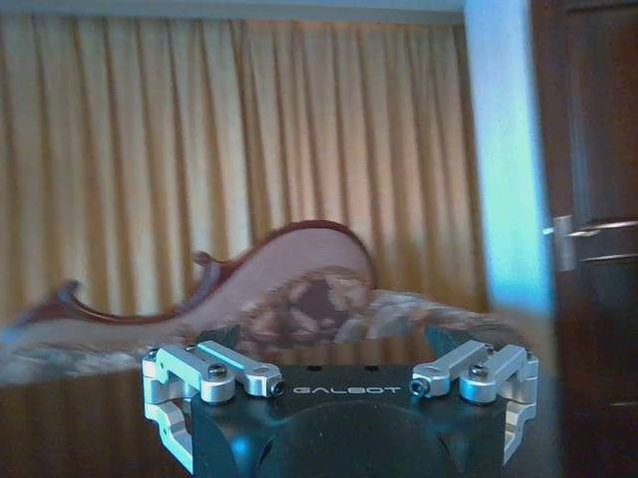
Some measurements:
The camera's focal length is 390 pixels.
estimated 3D distance, the point at x=186, y=326 to the point at x=107, y=194 - 1.05m.
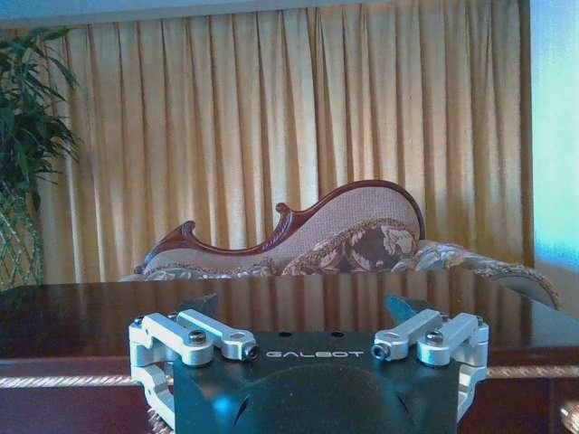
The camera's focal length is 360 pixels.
estimated 3D distance, the point at x=450, y=231 to the point at x=165, y=41 - 2.54m.
